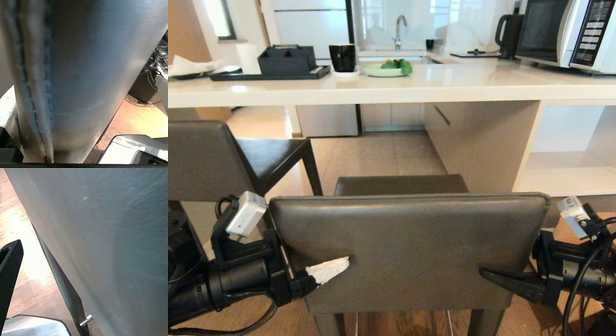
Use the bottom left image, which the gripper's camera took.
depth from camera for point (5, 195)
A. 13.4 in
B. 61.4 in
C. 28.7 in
B. 61.4 in
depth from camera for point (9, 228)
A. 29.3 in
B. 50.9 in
B. 50.9 in
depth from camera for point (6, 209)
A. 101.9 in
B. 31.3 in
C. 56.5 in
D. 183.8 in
C. 56.5 in
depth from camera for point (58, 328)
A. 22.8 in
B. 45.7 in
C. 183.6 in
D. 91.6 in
A. 22.8 in
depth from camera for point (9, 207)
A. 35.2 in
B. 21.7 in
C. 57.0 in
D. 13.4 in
C. 57.0 in
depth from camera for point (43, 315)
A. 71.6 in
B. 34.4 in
B. 34.4 in
